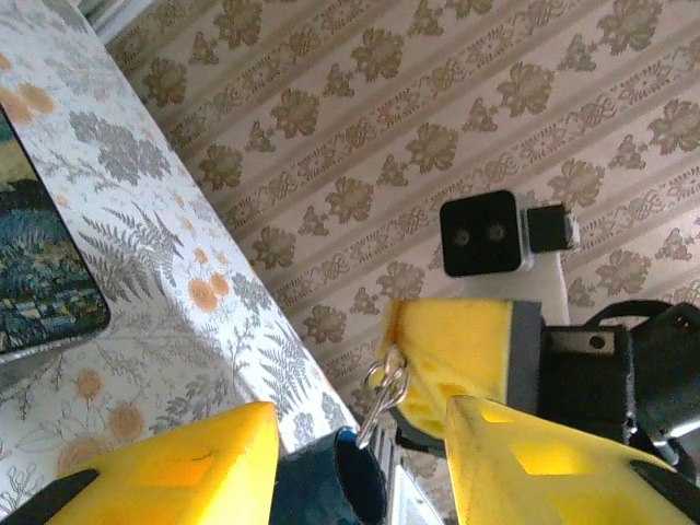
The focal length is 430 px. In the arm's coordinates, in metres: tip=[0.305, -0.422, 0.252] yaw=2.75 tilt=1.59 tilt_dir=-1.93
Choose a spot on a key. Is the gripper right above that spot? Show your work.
Key: at (385, 392)
Where the gripper would land: below the picture
Offset right in the picture ≈ 0.028 m
Offset up in the picture ≈ 0.042 m
Picture right, in the arm's axes = (cos(yaw), sin(yaw)) = (cos(2.75), sin(2.75)) = (-0.924, 0.382)
Picture up, in the arm's axes = (-sin(yaw), cos(yaw)) = (-0.382, -0.924)
Move = offset right · picture right + offset up · picture up = 0.028 · (-0.924, 0.382) + 0.042 · (-0.382, -0.924) = (-0.042, -0.028) m
Goal = tip + move = (0.305, -0.422) + (-0.042, -0.028) = (0.263, -0.450) m
Distance to move = √((-0.042)² + (-0.028)²) = 0.050 m
Lined up (within 0.02 m)? 0.050 ≥ 0.02, so no
